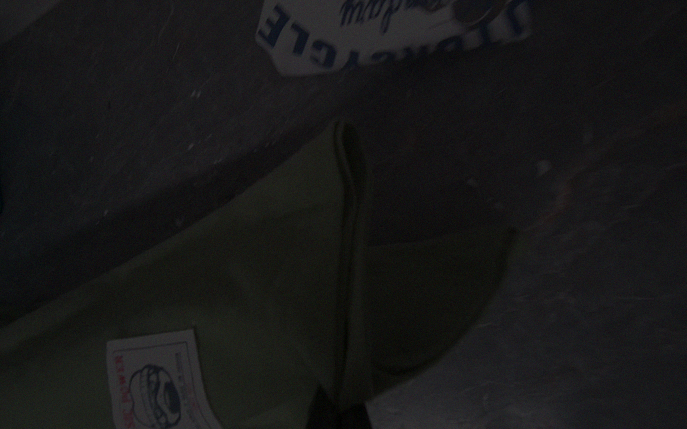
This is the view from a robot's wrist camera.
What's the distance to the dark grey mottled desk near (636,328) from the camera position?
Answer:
About 0.194 m.
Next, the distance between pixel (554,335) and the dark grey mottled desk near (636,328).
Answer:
About 0.045 m.
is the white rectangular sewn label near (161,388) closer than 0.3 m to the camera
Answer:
Yes.
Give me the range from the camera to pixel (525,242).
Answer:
About 0.215 m.
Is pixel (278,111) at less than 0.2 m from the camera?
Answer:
No.
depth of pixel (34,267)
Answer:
About 0.390 m.
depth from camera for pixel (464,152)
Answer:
About 0.236 m.
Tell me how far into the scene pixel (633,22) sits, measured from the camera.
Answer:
About 0.210 m.
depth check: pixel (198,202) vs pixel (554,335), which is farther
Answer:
Pixel (198,202).
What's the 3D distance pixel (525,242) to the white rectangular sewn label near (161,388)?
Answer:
About 0.239 m.
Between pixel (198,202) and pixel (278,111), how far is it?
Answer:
About 0.118 m.
